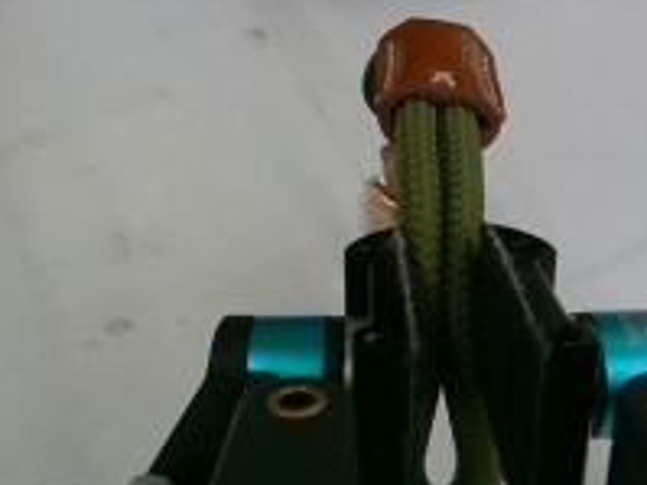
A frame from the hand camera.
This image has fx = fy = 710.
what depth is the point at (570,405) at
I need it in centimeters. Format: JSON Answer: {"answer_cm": 7}
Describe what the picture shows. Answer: A black gripper with teal parts is around a doubled olive-green braided cord topped with a stitched brown leather wrap, against a pale, lightly marked surface.
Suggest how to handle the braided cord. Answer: Grip it gently but firmly, keeping the strands together.
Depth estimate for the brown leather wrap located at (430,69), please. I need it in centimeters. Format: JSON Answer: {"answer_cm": 11}
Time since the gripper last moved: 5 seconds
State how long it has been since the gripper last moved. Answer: 5 seconds
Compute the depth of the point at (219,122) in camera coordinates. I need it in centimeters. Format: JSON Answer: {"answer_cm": 29}
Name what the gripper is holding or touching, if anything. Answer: A doubled olive-green braided cord.
